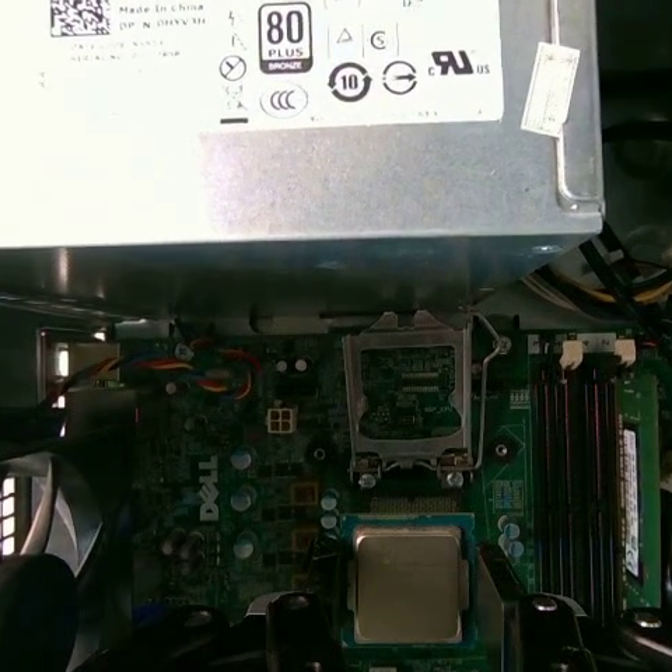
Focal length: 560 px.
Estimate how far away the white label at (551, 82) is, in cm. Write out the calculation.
Physical size ~ 1.5 cm
Edge pixels: (541, 134), (560, 45)
Size in the image = sqrt((560 - 541)**2 + (134 - 45)**2) = 91 px
Depth = focal length * physical size / size in the image = 560 * 1.5 / 91 = 9.2 cm
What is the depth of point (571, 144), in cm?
9.1
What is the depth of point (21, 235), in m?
0.09
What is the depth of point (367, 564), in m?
0.15
